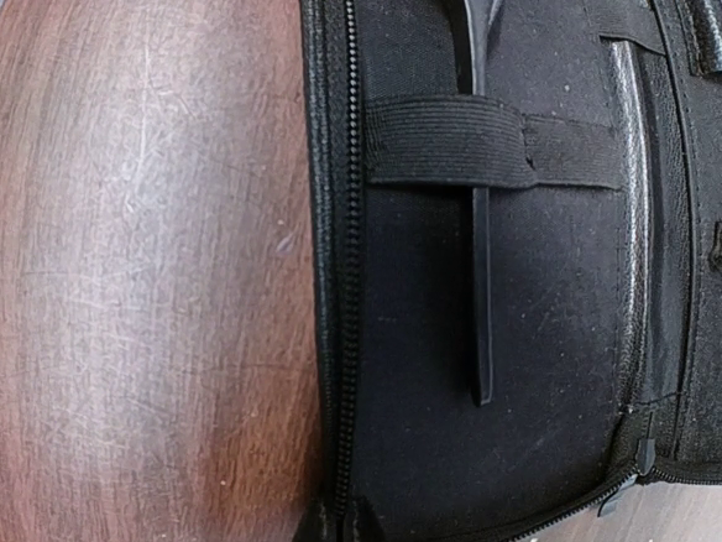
Tell me the sideways distance I'd have to cover to line up with the black case at column 517, row 149.

right: 0.042 m

Would you need to slide right to line up with the strap at column 427, row 140? Return a boolean.

true

Estimate the distance from the camera to the black case at column 517, row 149.

about 0.089 m

